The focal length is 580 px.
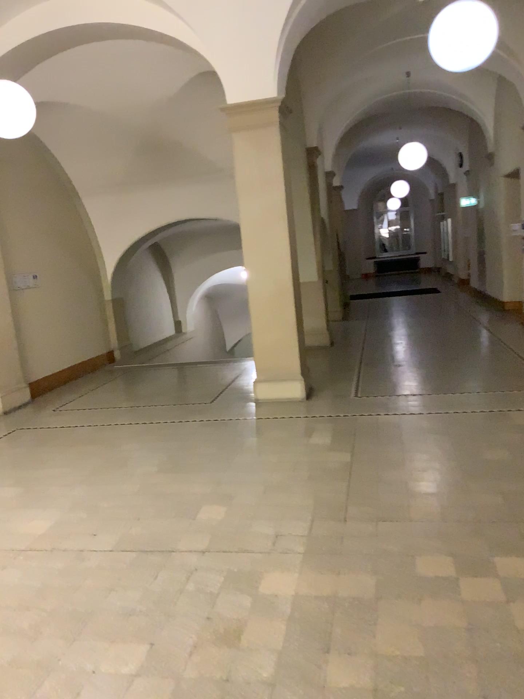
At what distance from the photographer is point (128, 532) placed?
12.1ft

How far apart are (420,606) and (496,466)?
1805 mm

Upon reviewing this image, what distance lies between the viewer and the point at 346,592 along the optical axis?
2.85 metres

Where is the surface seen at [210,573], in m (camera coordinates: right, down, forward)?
(-0.27, 1.26, 3.14)

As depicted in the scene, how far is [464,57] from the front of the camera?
4.32 metres

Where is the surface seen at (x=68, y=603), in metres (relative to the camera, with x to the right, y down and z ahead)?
(-1.00, 1.35, 2.99)

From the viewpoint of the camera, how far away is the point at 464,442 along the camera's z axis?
468 centimetres

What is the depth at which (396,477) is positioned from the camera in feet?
13.6

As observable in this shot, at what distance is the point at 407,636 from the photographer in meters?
2.50

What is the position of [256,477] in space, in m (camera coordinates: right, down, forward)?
(-0.03, 1.04, 4.42)

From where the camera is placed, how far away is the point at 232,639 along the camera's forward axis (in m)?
2.60

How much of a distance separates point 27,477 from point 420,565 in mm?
3343

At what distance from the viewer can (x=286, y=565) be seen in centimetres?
315

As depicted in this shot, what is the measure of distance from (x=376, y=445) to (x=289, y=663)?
258cm

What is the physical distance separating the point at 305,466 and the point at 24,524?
207 cm

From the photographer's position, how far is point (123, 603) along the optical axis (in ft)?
9.65
